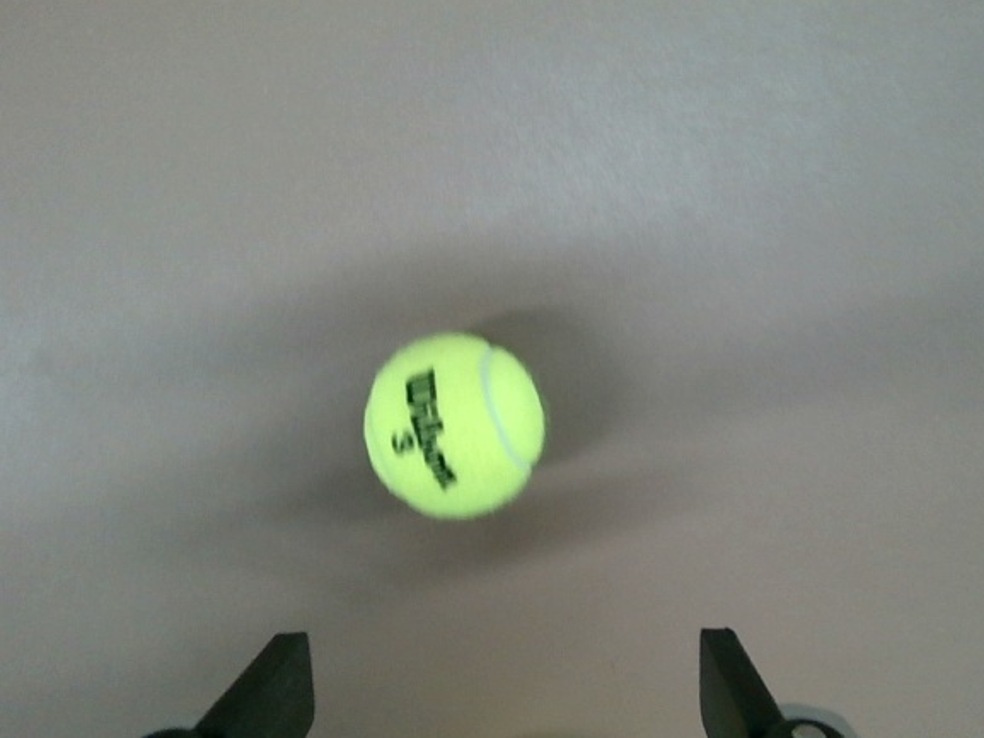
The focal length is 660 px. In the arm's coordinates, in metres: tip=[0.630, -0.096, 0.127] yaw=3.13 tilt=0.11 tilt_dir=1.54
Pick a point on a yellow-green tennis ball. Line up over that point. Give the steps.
Yellow-green tennis ball: pixel (452, 413)
Spot straight below the gripper: (519, 503)
Error right in the image ≈ -0.023 m
Error up in the image ≈ 0.039 m
Image right, in the arm's axes = (cos(yaw), sin(yaw)) = (cos(3.13), sin(3.13)) = (-1.000, 0.012)
Image up, in the arm's axes = (-sin(yaw), cos(yaw)) = (-0.012, -1.000)
Move = error right * image right + error up * image up = -0.023 * (-1.000, 0.012) + 0.039 * (-0.012, -1.000) = (0.023, -0.039) m
Goal = tip + move = (0.630, -0.096) + (0.023, -0.039) = (0.653, -0.135) m
Distance to move = sqrt(0.023^2 + (-0.039)^2) = 0.045 m
Lined up before moving (within 0.02 m)? 0.045 >= 0.02, so no
